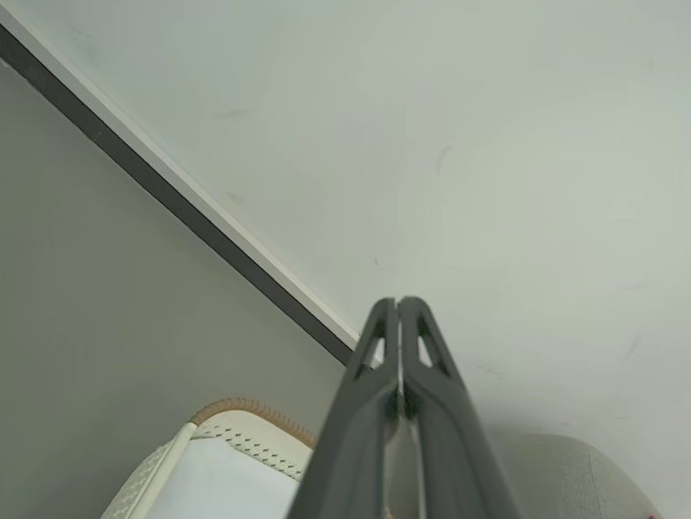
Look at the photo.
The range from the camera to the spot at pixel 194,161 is 25.0 inches.
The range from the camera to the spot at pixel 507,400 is 30.0 inches.
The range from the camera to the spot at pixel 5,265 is 19.3 inches.
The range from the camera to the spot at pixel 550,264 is 23.1 inches.
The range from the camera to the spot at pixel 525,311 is 25.2 inches.
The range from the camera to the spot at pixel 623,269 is 22.2 inches.
